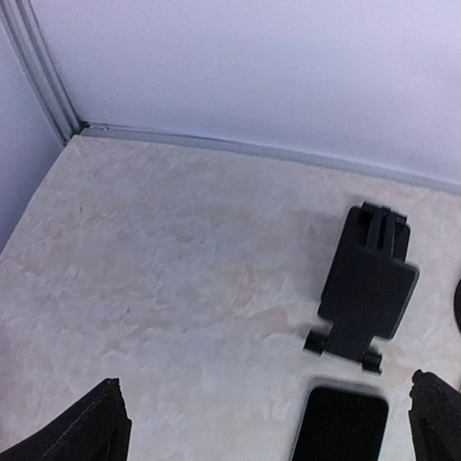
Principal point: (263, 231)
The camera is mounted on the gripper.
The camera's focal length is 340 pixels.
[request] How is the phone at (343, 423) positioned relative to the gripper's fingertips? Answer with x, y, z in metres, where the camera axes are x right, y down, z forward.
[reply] (0.063, 0.104, 0.145)
